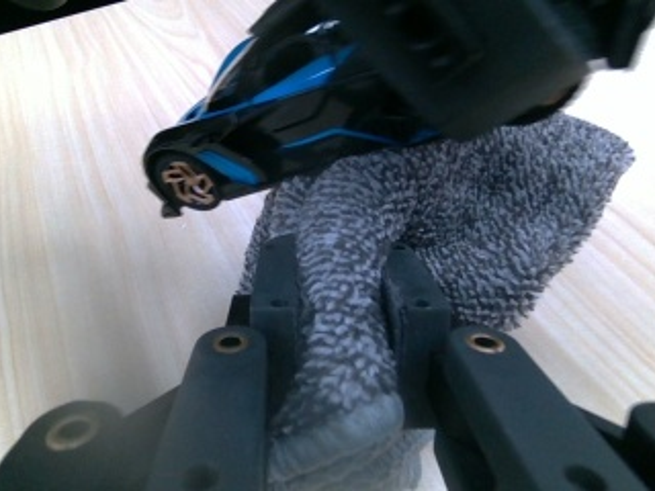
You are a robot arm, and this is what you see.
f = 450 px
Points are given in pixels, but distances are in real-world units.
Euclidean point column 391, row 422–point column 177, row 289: 16cm.
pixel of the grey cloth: column 465, row 215
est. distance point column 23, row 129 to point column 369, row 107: 29cm.
